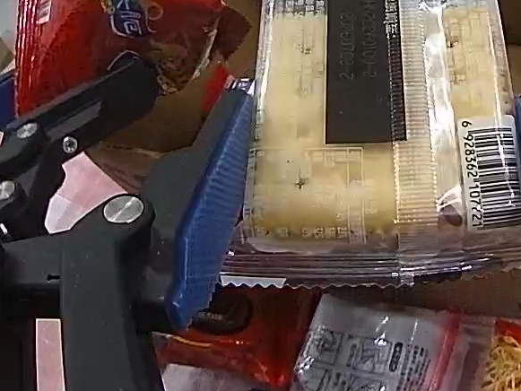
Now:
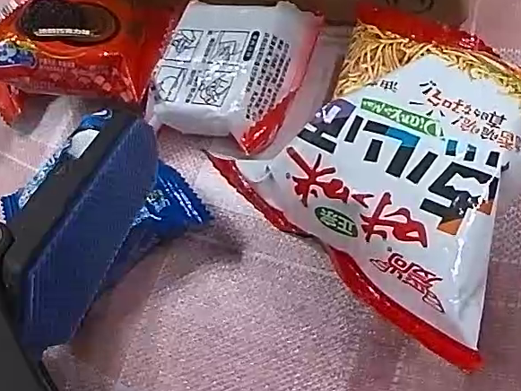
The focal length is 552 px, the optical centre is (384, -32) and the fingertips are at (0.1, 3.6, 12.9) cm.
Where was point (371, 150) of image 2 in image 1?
out of view
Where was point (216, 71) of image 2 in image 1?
[363, 377]
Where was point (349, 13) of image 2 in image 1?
[482, 311]
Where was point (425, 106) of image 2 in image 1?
out of view
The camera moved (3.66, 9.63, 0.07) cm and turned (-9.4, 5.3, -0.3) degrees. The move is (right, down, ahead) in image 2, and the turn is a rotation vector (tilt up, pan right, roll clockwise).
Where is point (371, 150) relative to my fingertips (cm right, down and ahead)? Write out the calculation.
In image 1: out of view, so can't triangulate
Estimated depth ≈ 13.6 cm
Right of the camera ≈ -0.3 cm
Down from the camera ≈ 4.7 cm
From the fingertips = (right, down, depth) - fingertips = (-0.3, 4.7, 13.6) - (0.1, 3.6, 12.9) = (-0.4, 1.1, 0.7) cm
Between the fingers? maybe
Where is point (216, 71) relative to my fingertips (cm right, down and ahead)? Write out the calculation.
In image 1: (363, 377)
Lens distortion: too large to triangulate
Estimated depth ≈ 20.4 cm
Right of the camera ≈ -6.5 cm
Down from the camera ≈ 4.0 cm
From the fingertips = (right, down, depth) - fingertips = (-6.5, 4.0, 20.4) - (0.1, 3.6, 12.9) = (-6.6, 0.4, 7.5) cm
Between the fingers? no
